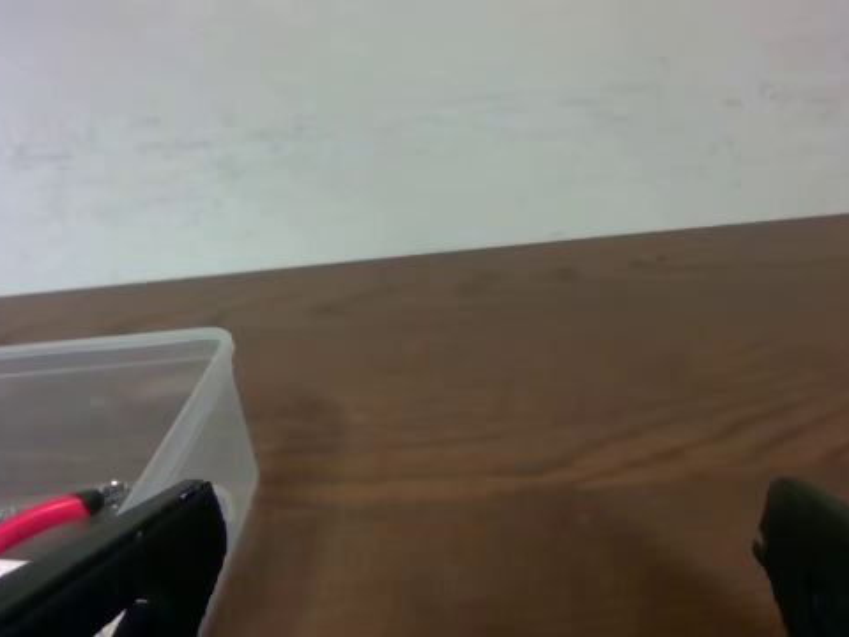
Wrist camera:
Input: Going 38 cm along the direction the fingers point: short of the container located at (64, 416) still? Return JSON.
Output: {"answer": false}
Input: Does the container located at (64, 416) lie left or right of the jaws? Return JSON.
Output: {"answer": "left"}
